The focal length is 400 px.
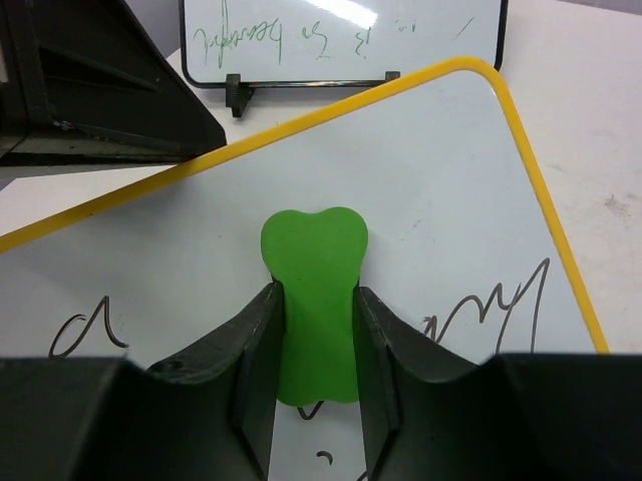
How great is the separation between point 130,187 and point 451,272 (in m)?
0.13

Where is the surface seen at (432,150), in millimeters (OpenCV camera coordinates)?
(47, -37, 164)

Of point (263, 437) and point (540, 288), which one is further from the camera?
point (540, 288)

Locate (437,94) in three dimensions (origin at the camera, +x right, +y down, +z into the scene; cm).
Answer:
(5.0, -6.1, 16.7)

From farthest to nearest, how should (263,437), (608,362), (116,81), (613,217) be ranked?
(613,217) > (116,81) > (263,437) > (608,362)

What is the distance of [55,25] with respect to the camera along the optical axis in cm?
11.2

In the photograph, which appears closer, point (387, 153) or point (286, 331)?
point (286, 331)

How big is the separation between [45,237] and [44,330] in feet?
0.11

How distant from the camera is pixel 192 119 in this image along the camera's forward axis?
0.15 m

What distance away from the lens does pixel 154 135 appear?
13.6cm

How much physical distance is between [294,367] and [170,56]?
17.83 inches

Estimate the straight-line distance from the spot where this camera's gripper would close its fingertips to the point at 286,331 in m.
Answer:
0.02

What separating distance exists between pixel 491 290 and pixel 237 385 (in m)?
0.13

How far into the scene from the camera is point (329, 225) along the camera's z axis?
0.14 m

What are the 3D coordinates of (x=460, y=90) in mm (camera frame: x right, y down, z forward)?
(61, -64, 169)

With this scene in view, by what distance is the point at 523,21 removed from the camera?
0.42 meters

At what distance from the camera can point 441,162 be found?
0.17 m

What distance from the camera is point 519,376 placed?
3.3cm

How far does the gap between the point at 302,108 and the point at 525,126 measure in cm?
20.4

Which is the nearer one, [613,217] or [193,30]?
[613,217]

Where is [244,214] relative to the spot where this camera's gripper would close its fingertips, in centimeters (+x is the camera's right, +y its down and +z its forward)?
(-2.6, -2.8, 0.3)

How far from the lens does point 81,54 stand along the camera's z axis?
0.12 metres

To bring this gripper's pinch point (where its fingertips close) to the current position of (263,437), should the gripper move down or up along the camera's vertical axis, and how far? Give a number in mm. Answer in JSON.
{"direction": "down", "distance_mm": 28}

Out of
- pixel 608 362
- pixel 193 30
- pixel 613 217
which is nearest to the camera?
pixel 608 362

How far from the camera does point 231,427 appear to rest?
2.50 inches

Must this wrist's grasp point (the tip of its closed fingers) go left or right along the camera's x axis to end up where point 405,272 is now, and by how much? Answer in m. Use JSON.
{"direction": "right", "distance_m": 0.038}
